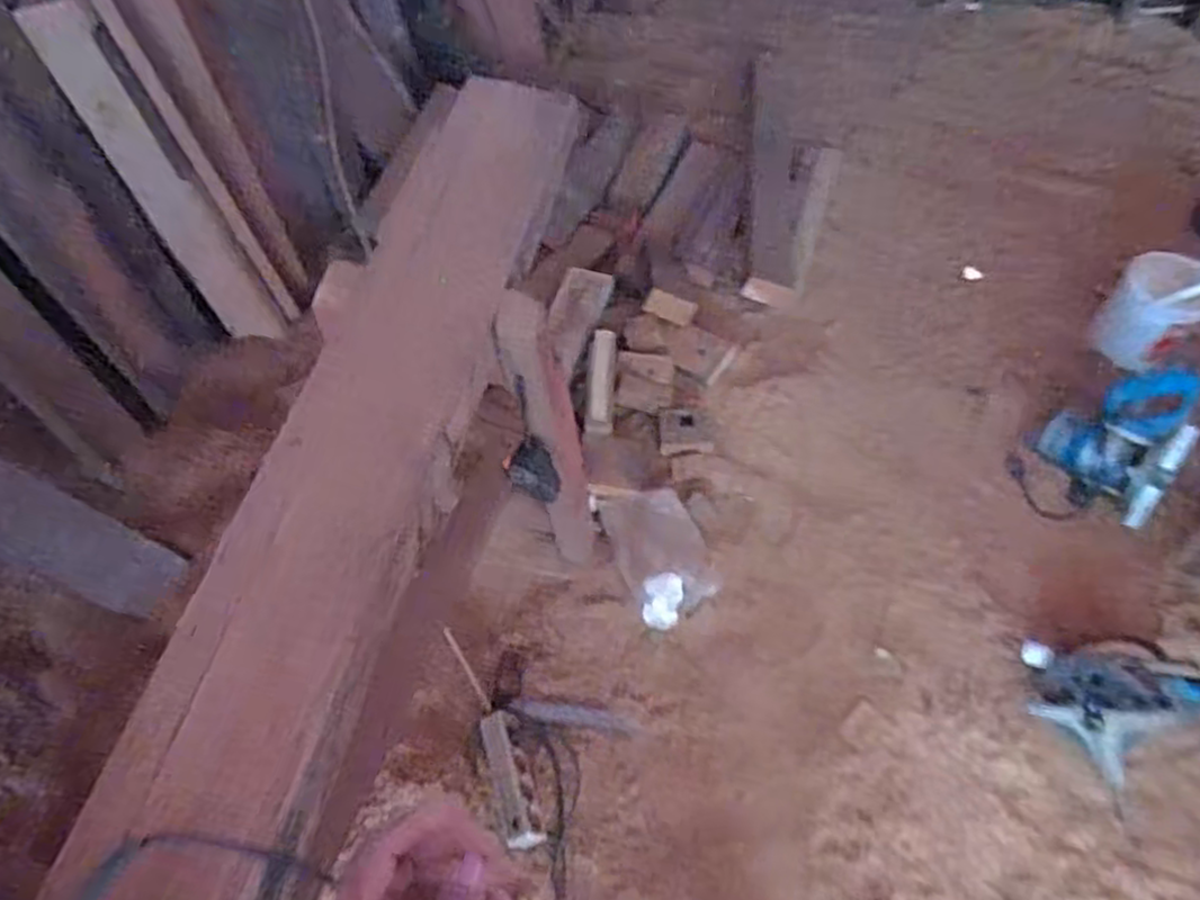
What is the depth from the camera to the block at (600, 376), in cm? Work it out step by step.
Edge pixels: (603, 329), (597, 436)
True span across the view ≈ 21.3 cm
Span in pixels = √((603 − 597)² + (436 − 329)²) = 107 px
Focal length ≈ 820 px
Depth = focal length × true span ÷ span in pixels = 820 × 21.3 ÷ 107 = 163.2 cm
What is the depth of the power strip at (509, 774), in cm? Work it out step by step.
Edge pixels: (484, 715), (528, 849)
True span across the view ≈ 22.3 cm
Span in pixels = √((528 − 484)² + (849 − 715)²) = 141 px
Depth = focal length × true span ÷ span in pixels = 820 × 22.3 ÷ 141 = 129.7 cm
